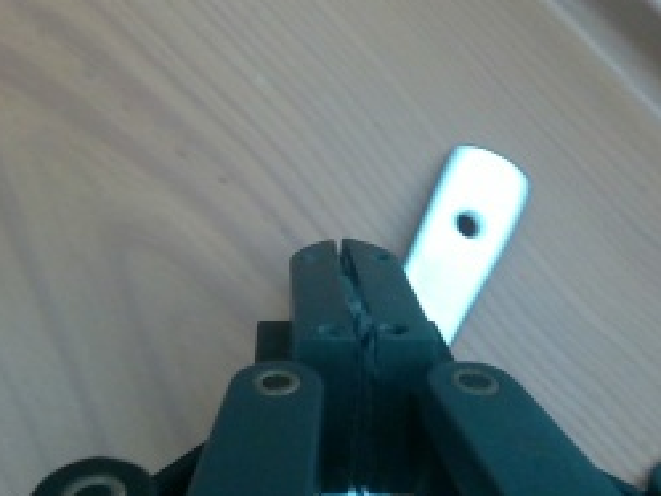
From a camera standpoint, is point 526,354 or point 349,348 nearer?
point 349,348

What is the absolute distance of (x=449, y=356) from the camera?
0.261ft

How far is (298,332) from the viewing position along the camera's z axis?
0.078m

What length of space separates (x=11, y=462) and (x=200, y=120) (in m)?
0.085

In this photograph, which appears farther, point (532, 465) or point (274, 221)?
point (274, 221)

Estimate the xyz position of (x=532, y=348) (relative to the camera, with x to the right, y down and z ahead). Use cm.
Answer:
(4.2, 2.1, 12.4)

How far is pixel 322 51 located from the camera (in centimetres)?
13.4

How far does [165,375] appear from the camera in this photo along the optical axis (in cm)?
12.1

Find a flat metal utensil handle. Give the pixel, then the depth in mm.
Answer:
[465, 232], 129 mm

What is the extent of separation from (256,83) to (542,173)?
0.067 m

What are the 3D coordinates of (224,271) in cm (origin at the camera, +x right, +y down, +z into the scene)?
(-2.3, 0.5, 12.5)

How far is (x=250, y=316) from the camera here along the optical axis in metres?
0.123

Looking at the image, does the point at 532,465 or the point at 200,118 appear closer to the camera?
the point at 532,465

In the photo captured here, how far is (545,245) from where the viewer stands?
128 mm

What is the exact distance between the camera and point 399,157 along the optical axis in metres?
0.130

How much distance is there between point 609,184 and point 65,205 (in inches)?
4.76

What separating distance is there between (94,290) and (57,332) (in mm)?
12

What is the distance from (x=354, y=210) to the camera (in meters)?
0.128
